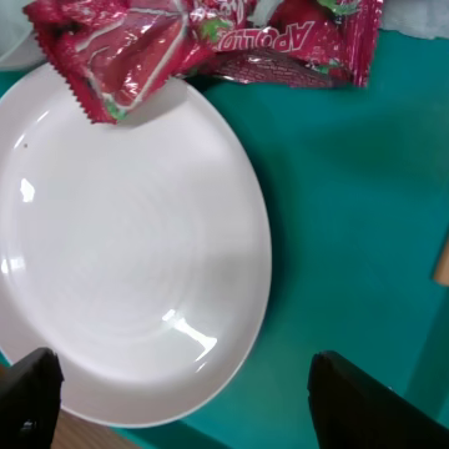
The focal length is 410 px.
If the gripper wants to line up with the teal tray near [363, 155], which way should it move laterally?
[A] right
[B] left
A

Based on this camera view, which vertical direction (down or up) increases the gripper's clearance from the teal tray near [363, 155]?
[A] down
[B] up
A

